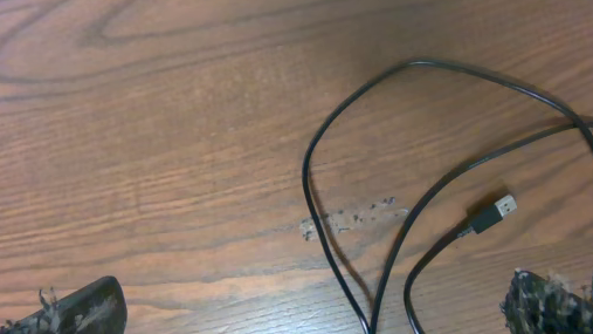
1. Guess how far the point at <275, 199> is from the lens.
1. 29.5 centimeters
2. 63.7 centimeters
1
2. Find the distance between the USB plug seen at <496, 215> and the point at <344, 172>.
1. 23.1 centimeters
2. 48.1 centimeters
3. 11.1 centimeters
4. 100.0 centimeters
3
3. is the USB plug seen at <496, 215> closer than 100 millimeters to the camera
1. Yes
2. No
2
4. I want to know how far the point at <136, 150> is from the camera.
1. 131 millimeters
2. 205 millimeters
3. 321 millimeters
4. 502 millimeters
3
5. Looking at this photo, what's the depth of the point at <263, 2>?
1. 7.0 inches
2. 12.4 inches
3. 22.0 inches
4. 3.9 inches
2
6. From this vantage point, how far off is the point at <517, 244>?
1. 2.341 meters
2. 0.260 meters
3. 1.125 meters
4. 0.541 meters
2
